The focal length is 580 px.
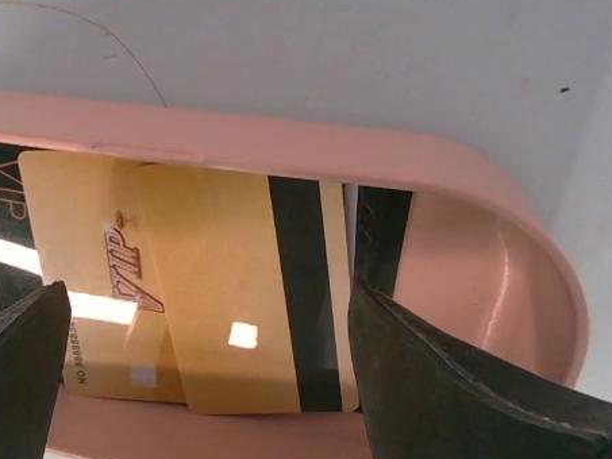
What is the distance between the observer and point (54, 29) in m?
0.156

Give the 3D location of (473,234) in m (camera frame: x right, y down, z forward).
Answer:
(0.044, 0.001, 0.166)

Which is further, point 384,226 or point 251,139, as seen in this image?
point 384,226

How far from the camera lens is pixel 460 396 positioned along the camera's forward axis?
8.7 cm

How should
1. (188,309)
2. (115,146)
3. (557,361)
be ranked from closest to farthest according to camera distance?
(115,146) < (557,361) < (188,309)

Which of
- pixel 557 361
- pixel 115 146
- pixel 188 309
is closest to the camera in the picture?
pixel 115 146

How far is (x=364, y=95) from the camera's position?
0.155 meters

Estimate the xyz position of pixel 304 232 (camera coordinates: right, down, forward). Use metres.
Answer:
(-0.001, 0.001, 0.158)

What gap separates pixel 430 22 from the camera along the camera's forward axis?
0.146 meters

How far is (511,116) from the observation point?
6.04 inches

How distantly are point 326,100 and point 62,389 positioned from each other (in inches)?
4.96

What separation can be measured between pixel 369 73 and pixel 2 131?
0.091m

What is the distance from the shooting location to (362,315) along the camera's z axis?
0.456ft

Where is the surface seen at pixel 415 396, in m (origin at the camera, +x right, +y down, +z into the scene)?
(0.018, 0.029, 0.105)

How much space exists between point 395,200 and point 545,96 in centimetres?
4.3

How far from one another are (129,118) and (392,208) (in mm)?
74

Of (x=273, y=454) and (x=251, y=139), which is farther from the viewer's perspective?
(x=273, y=454)

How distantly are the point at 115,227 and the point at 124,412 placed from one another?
6.4cm

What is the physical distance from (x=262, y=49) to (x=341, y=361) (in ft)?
0.301

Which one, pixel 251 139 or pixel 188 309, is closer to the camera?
pixel 251 139

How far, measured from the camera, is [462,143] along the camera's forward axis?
0.157 m

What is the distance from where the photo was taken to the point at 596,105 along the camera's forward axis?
0.493 feet

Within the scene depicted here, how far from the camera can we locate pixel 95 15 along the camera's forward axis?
15.3cm
